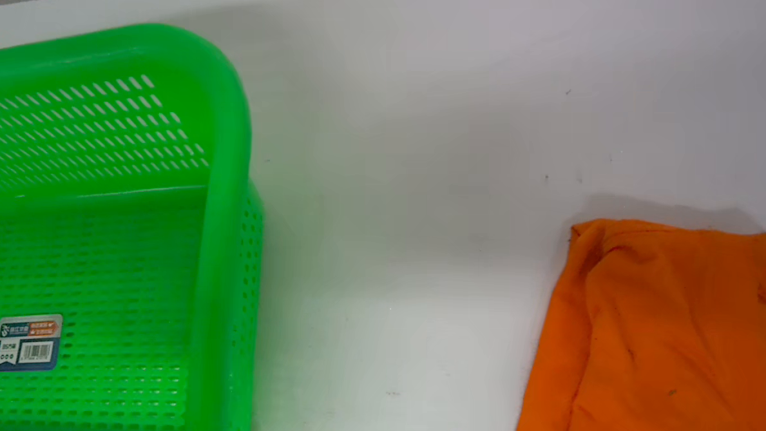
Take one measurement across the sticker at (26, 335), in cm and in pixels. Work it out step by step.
True size ≈ 3.4 cm
Edges: (26, 316), (26, 370)
Apparent size = 370 - 316 = 54 px
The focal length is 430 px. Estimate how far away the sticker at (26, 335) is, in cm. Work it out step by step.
Distance = focal length · true size / apparent size = 430 · 3.4 / 54 = 27.1 cm
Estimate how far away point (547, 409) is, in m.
0.217
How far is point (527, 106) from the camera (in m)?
0.265
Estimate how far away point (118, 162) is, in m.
0.274
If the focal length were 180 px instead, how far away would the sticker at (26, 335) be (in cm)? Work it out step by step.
Distance = focal length · true size / apparent size = 180 · 3.4 / 54 = 11.3 cm
